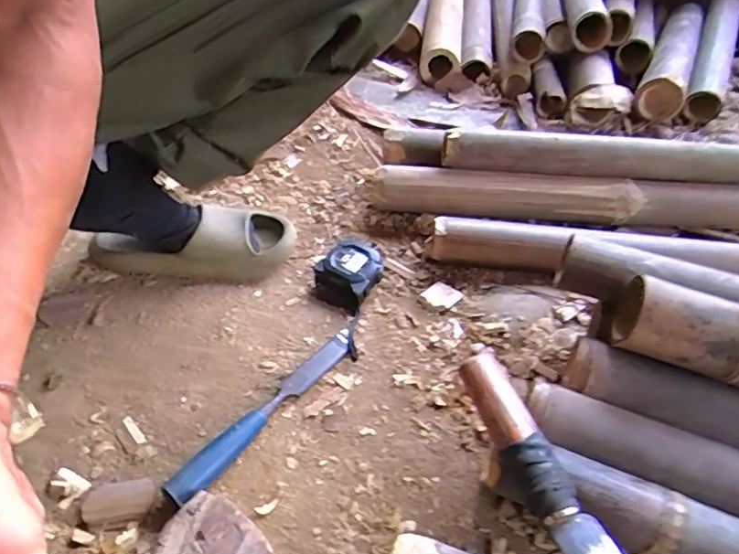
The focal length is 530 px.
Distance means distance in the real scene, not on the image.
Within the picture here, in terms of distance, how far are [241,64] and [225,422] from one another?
313 millimetres

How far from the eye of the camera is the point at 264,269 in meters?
0.62

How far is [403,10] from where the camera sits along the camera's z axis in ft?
1.47

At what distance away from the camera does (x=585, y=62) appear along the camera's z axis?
3.262 feet

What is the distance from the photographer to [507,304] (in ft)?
1.96

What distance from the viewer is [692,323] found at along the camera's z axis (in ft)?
1.39

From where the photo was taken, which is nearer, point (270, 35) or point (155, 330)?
point (270, 35)

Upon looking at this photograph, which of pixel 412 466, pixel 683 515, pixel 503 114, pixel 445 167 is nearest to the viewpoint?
pixel 683 515

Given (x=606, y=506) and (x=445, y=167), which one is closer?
(x=606, y=506)

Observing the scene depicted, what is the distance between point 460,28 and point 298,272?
689 mm

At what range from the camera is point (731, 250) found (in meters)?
0.65

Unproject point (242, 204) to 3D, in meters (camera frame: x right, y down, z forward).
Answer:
(-0.175, -0.100, 0.740)

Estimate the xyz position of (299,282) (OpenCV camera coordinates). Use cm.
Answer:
(-8.3, 0.6, 63.5)

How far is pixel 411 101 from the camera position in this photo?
943 millimetres

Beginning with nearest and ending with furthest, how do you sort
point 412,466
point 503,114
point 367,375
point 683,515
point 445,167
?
point 683,515 → point 412,466 → point 367,375 → point 445,167 → point 503,114

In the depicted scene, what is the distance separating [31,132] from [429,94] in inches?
30.71

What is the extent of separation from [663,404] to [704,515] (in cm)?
9.3

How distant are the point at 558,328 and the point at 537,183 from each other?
221 mm

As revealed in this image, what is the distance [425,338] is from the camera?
1.872 feet

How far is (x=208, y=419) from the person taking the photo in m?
0.49

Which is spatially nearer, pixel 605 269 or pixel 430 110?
pixel 605 269

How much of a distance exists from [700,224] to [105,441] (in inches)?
31.26

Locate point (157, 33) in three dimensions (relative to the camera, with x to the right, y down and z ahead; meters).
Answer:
(-0.159, -0.183, 0.407)
